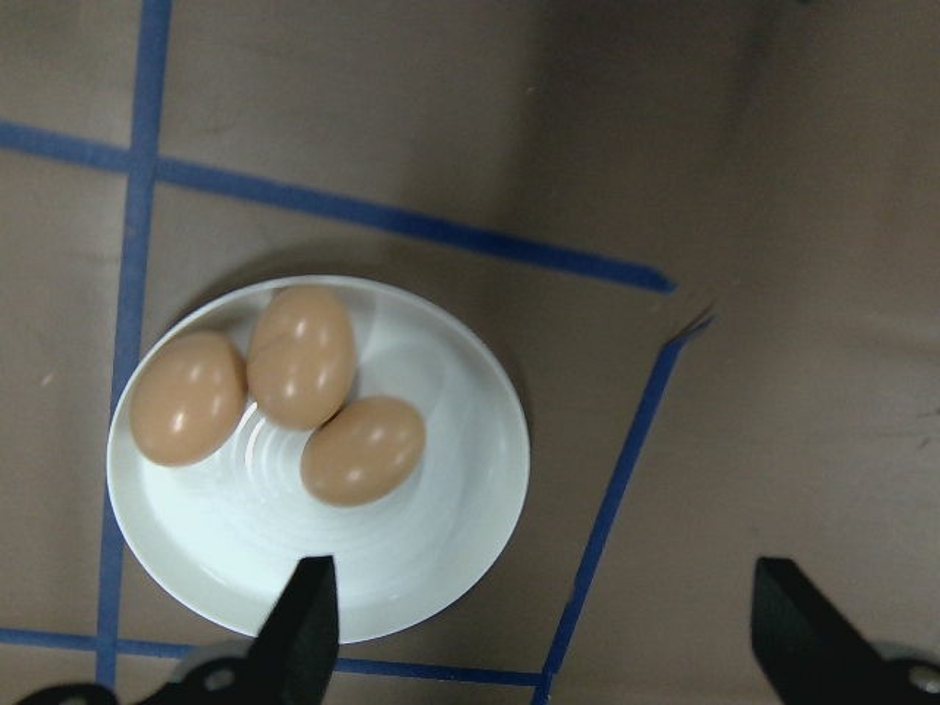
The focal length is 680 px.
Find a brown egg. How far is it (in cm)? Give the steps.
Pixel: (187, 403)
Edges: (188, 334), (188, 463)
Size in the image = 463 - 334 = 129 px
Physical size ≈ 5.3 cm
Depth = focal length · physical size / size in the image = 680 · 5.3 / 129 = 27.9 cm
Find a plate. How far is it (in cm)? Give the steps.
Pixel: (221, 528)
Edges: (109, 441), (528, 474)
Size in the image = √((528 - 109)² + (474 - 441)²) = 420 px
Physical size ≈ 18.6 cm
Depth = focal length · physical size / size in the image = 680 · 18.6 / 420 = 30.1 cm
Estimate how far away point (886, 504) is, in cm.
37.8
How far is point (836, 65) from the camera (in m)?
0.282
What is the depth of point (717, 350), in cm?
32.8
